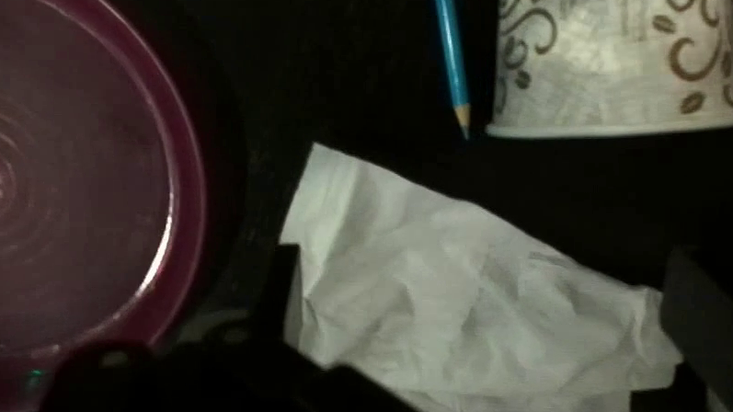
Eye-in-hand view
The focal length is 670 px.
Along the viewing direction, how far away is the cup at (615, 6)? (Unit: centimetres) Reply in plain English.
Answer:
Depth: 20.9 cm.
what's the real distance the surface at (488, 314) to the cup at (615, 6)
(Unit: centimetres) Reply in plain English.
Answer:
Around 14.1 cm.
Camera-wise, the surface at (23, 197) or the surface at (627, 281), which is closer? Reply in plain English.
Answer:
Pretty sure it's the surface at (23, 197).
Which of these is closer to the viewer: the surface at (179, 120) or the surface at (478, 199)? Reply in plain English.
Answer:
That would be the surface at (179, 120).
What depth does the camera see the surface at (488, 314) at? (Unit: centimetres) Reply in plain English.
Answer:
Roughly 29.6 cm.
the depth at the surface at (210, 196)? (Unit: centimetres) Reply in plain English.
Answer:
The surface at (210, 196) sits about 25.8 cm away.
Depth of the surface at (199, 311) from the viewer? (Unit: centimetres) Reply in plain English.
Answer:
Estimated at 29.4 cm.
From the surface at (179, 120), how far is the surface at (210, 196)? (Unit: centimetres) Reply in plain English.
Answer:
3.1 cm
